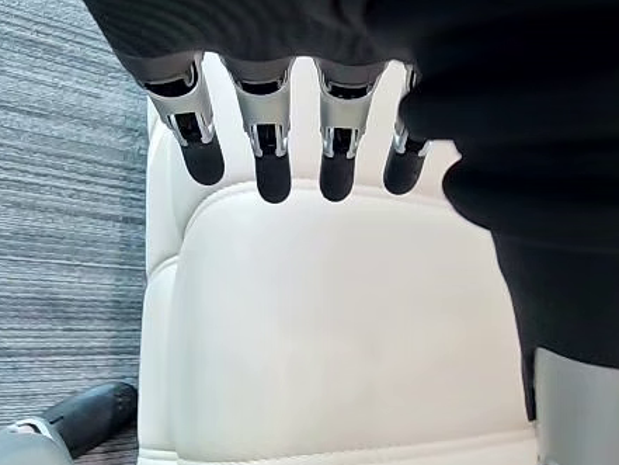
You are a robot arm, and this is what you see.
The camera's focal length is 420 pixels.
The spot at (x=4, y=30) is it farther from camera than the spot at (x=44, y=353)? yep
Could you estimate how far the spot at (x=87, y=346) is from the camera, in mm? roughly 603 millimetres
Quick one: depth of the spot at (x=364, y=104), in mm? roughly 143 millimetres
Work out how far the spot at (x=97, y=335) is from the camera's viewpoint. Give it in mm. roughly 610 millimetres
